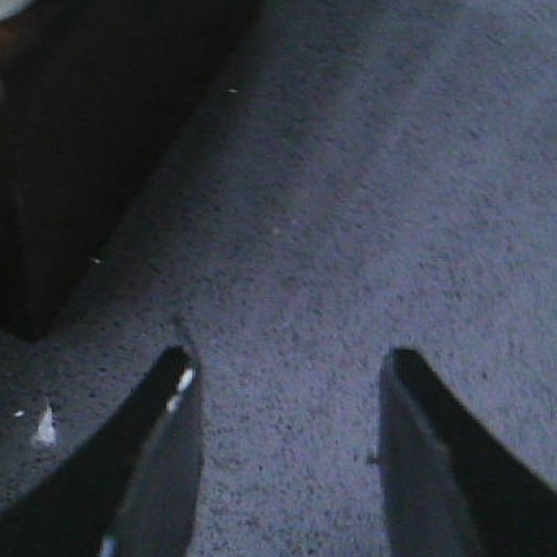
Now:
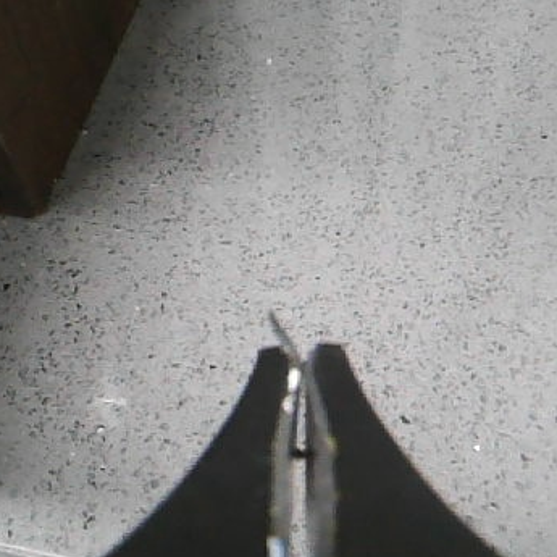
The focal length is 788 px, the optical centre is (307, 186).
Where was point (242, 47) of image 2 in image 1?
[256, 209]
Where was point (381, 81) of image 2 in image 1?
[367, 283]
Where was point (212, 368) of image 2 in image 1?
hidden
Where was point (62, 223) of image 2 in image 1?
[55, 353]
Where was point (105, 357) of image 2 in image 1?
hidden
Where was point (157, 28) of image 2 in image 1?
[187, 166]
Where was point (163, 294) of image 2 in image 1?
hidden
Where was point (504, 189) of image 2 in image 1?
hidden
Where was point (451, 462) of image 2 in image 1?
out of view
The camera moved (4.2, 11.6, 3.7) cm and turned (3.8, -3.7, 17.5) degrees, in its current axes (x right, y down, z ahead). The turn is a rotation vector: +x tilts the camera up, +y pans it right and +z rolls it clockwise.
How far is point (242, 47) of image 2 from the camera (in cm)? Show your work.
Same point in image 1: (256, 209)
Lens distortion: small
Without the rotation = (256, 209) rotated by (-3.8, 3.7, -17.5) degrees = (323, 267)
Parallax in y = 267 - 47 = 220 px
Pixels from centre = 267 - 186 = 81 px
Depth = (focal length * move down - pixels from centre * move ahead) / parallax = (788 * 11.6 - 81 * 3.7) / 220 = (9140.8 - 299.7) / 220 = 8841.1 / 220 = 40.2 cm
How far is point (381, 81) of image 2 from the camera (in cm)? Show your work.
Same point in image 1: (367, 283)
Lens distortion: small
Without the rotation = (367, 283) rotated by (-3.8, 3.7, -17.5) degrees = (454, 306)
Parallax in y = 306 - 81 = 225 px
Pixels from centre = 306 - 186 = 120 px
Depth = (focal length * move down - pixels from centre * move ahead) / parallax = (788 * 11.6 - 120 * 3.7) / 225 = (9140.8 - 444) / 225 = 8696.8 / 225 = 38.7 cm
